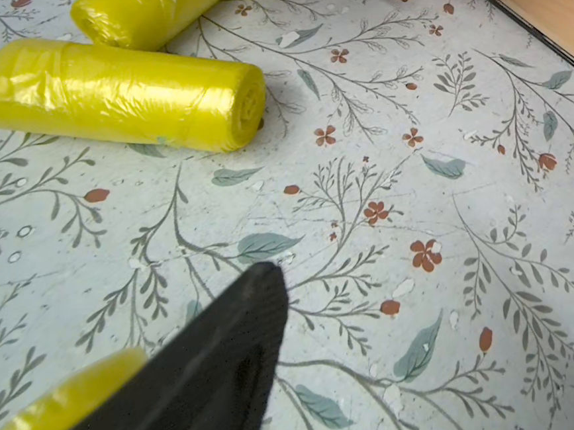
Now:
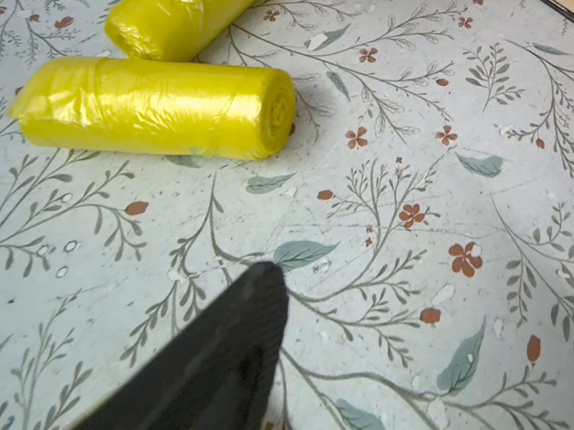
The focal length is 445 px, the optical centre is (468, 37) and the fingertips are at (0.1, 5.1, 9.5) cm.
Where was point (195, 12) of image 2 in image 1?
[167, 2]
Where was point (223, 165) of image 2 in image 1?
[189, 156]
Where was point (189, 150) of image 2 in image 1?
[156, 140]
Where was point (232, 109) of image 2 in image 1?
[204, 101]
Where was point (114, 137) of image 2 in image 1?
[78, 123]
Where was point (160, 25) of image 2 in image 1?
[131, 13]
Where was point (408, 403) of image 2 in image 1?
[366, 389]
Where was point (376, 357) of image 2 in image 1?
[336, 345]
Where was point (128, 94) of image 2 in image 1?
[96, 80]
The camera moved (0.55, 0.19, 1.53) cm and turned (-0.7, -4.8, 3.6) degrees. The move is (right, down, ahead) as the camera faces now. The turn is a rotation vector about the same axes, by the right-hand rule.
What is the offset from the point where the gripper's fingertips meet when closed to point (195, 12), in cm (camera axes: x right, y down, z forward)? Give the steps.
Same point in image 1: (167, 2)
Lens distortion: small
Corrected for the turn = (167, 2) rotated by (0.7, 4.8, -3.6) degrees = (217, 15)
Disparity in x = 217 - 195 = 22 px
Pixels from centre = 217 - 468 = -251 px
Depth = (focal length × move right - pixels from centre × move ahead) / disparity = (445 × 0.55 - (-251) × 1.53) / 22 = (244.75 - (-384.03)) / 22 = 628.78 / 22 = 28.6 cm
Right of the camera = (x - centre x) × depth / focal length = (195 - 468) × 28.6 / 445 = -17.5 cm
Down from the camera = (y - centre y) × depth / focal length = (12 - 37) × 28.6 / 445 = -1.6 cm
From the fingertips = (right, down, depth) - fingertips = (-17.5, -1.6, 28.6) - (0.1, 5.1, 9.5) = (-17.6, -6.7, 19.1) cm
Between the fingers? no
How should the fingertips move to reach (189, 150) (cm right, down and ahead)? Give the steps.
Same point in image 1: (156, 140)
Lens distortion: small
Corrected for the turn = (156, 140) rotated by (0.7, 4.8, -3.6) degrees = (216, 146)
Disparity in x = 216 - 189 = 27 px
Pixels from centre = 216 - 468 = -252 px
Depth = (focal length × move right - pixels from centre × move ahead) / disparity = (445 × 0.55 - (-252) × 1.53) / 27 = (244.75 - (-385.56)) / 27 = 630.31 / 27 = 23.3 cm
Right of the camera ≈ -14.7 cm
Down from the camera ≈ 5.6 cm
From the fingertips = (right, down, depth) - fingertips = (-14.7, 5.6, 23.3) - (0.1, 5.1, 9.5) = (-14.8, 0.5, 13.8) cm
Between the fingers? no
